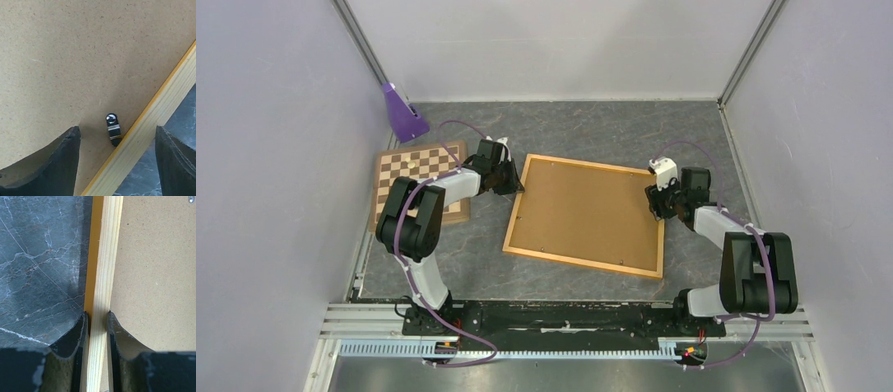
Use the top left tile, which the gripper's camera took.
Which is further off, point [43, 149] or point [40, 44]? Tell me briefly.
Point [40, 44] is deeper.
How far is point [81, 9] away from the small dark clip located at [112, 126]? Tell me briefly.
Roughly 0.079 m in a straight line.
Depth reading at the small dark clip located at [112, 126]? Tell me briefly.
Depth: 0.162 m.
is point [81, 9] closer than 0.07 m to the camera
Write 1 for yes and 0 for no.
0
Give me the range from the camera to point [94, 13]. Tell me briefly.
About 0.158 m.
